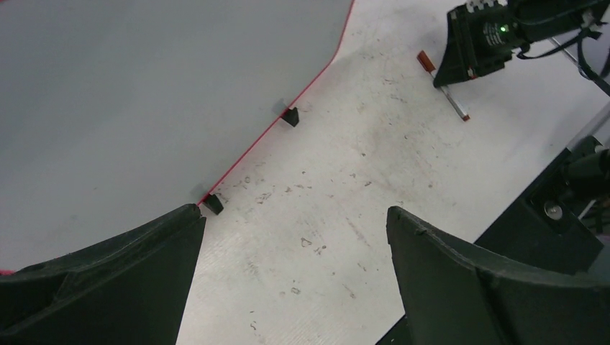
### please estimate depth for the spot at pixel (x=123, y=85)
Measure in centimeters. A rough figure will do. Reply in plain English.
The depth is 16 cm.

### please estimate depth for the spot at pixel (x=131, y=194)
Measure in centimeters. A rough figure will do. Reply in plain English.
The depth is 24 cm.

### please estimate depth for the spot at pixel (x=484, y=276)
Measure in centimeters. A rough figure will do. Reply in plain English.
The depth is 7 cm.

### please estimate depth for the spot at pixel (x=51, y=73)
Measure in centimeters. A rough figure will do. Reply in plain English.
The depth is 13 cm.

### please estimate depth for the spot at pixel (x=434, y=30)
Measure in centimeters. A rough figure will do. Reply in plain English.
The depth is 56 cm.

